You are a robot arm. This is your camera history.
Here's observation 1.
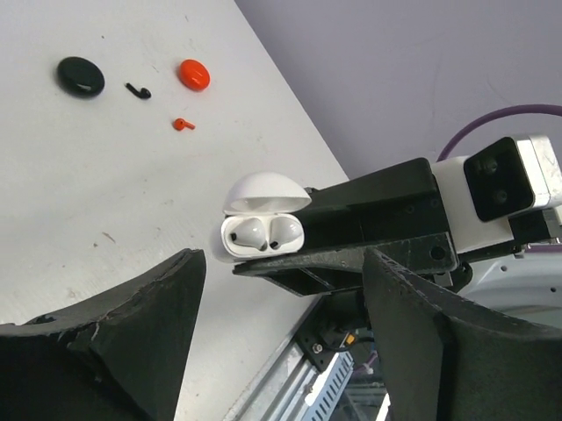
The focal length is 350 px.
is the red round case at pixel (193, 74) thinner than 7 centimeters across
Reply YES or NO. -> YES
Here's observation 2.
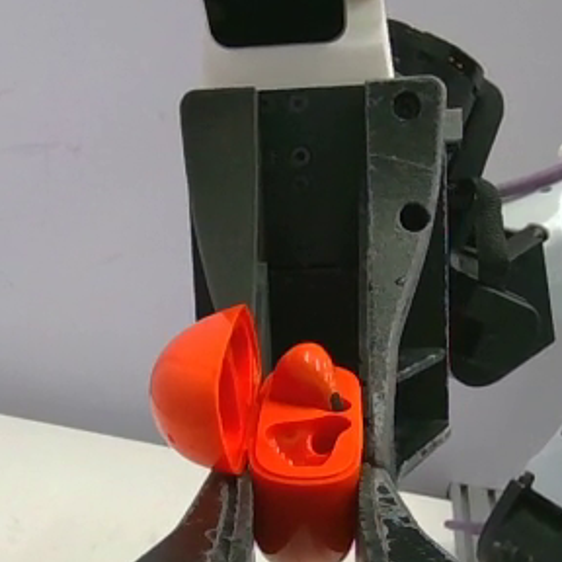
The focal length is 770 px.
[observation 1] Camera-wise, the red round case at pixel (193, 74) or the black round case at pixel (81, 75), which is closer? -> black round case
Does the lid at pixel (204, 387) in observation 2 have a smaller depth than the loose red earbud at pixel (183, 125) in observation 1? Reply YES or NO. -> YES
